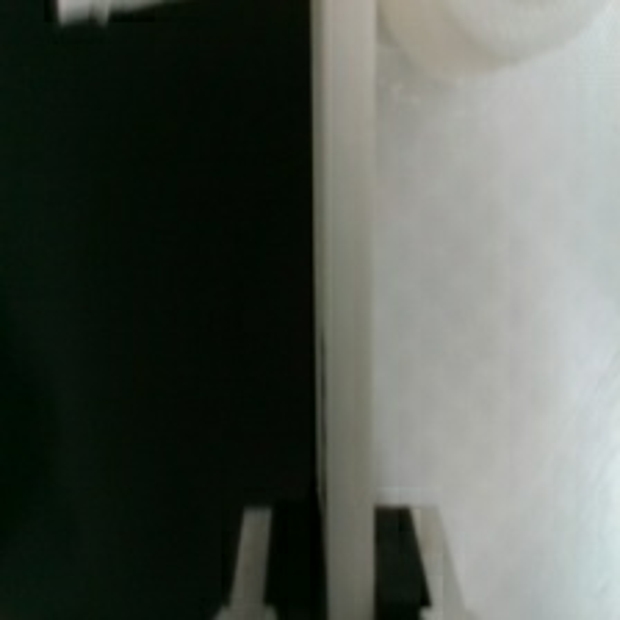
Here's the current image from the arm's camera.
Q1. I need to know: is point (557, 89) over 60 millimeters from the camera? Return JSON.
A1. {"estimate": true}

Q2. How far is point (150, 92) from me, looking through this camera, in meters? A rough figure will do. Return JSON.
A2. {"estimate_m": 0.13}

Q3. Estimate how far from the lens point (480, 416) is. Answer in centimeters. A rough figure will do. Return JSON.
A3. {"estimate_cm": 13}

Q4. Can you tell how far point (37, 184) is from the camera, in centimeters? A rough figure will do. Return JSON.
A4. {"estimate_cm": 13}

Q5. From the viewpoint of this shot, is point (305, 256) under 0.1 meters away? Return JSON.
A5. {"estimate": false}

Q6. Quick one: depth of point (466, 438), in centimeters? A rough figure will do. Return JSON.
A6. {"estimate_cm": 13}

